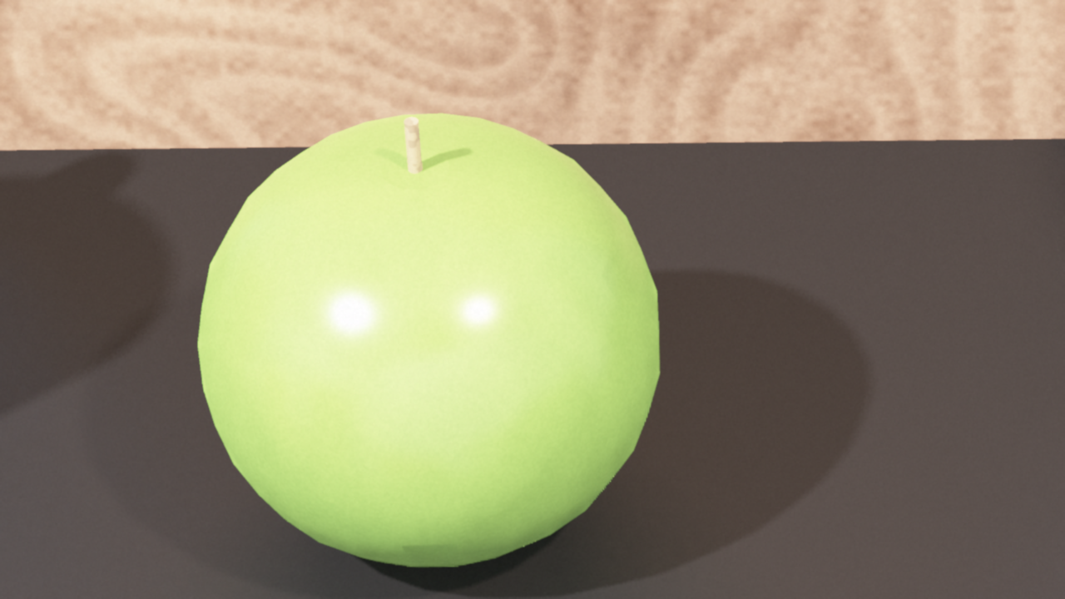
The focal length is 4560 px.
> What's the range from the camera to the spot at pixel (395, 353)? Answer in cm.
Roughly 76.7 cm.
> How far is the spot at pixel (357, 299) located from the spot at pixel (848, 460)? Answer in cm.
Roughly 11.2 cm.
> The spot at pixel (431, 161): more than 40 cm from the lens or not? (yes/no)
Yes.
